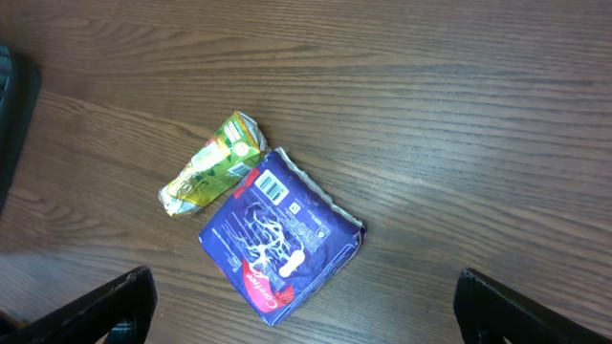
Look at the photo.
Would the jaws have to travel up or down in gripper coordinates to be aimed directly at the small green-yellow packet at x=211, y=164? down
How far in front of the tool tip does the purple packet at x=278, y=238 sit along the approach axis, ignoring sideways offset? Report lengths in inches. 6.4 inches
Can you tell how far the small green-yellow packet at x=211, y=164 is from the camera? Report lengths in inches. 12.5 inches
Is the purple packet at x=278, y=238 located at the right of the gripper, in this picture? no
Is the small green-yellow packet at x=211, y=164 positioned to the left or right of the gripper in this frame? left
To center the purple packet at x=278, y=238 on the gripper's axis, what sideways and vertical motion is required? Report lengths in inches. left by 0.9 inches; down by 4.1 inches
